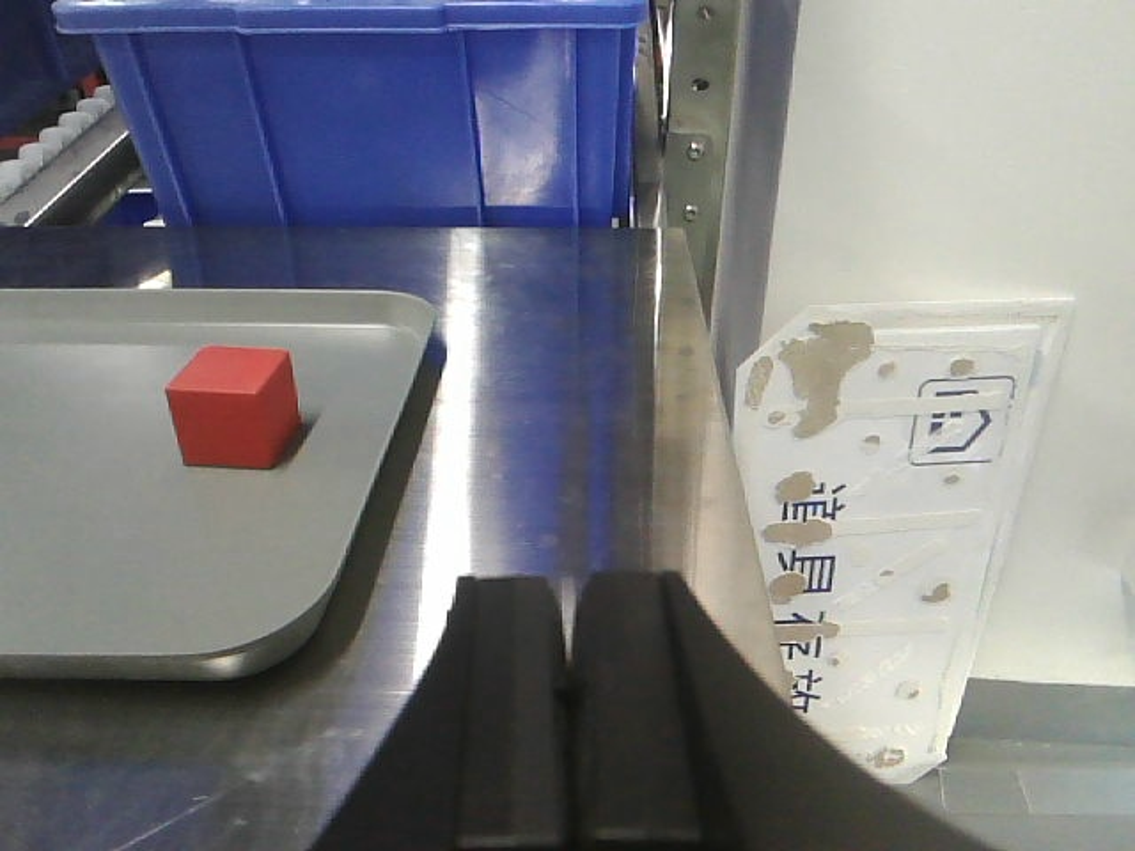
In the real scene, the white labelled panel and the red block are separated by 77.2 centimetres, point to point.
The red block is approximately 4.8 centimetres in width.
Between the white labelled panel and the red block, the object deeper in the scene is the white labelled panel.
